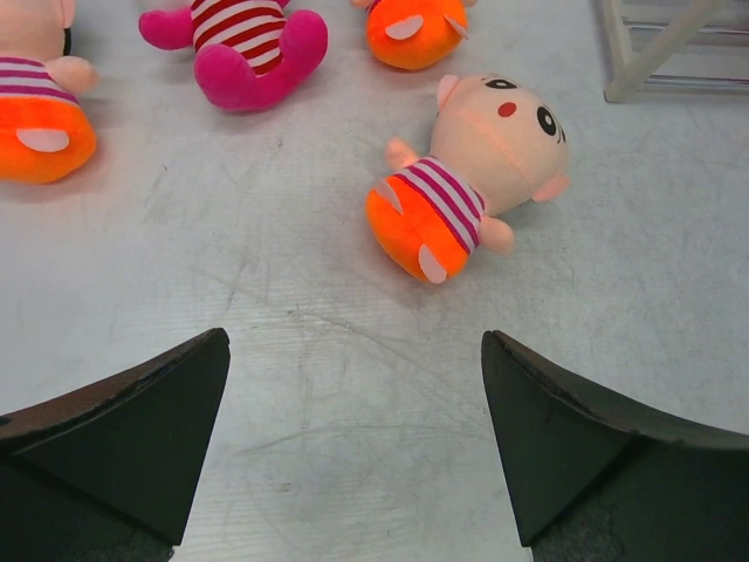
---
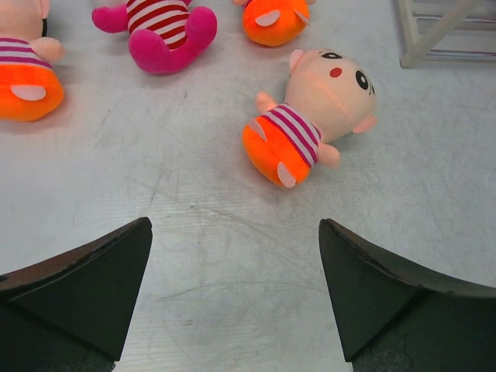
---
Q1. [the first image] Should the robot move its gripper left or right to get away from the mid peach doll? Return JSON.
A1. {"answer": "left"}

